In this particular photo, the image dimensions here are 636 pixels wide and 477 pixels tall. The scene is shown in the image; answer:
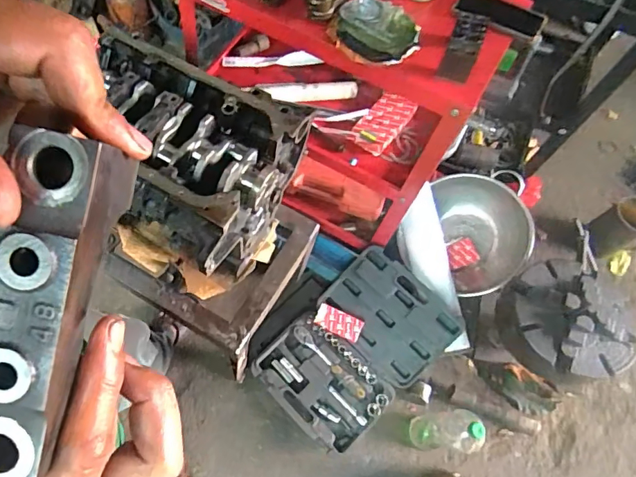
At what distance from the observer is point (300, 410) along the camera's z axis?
1.262 m

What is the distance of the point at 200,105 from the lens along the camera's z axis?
40.57 inches

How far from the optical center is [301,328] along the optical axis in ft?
4.430

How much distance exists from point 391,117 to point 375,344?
2.036 ft

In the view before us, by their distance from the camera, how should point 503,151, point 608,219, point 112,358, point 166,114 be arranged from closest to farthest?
point 112,358, point 166,114, point 608,219, point 503,151

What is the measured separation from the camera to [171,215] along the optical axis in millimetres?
840

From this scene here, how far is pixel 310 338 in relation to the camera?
4.414 feet

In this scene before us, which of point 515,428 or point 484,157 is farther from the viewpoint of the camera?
point 484,157

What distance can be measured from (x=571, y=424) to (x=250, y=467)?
88.6 cm

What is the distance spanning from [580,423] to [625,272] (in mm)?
532

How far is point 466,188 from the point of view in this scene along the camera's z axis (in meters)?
1.539

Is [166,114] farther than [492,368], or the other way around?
[492,368]

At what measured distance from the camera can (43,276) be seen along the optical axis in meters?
0.127

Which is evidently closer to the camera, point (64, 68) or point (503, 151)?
point (64, 68)

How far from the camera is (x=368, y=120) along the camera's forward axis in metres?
1.285

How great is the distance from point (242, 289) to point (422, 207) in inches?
24.37

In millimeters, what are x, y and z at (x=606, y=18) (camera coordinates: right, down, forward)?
(592, -463, 1133)

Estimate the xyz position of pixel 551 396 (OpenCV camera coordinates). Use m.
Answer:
(0.611, 0.429, 1.397)

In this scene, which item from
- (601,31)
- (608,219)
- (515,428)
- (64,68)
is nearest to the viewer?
(64,68)

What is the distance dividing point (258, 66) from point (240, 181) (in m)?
0.631

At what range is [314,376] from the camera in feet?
4.297

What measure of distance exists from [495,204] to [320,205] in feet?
1.685

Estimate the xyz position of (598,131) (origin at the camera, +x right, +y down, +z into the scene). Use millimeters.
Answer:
(995, -386, 1946)
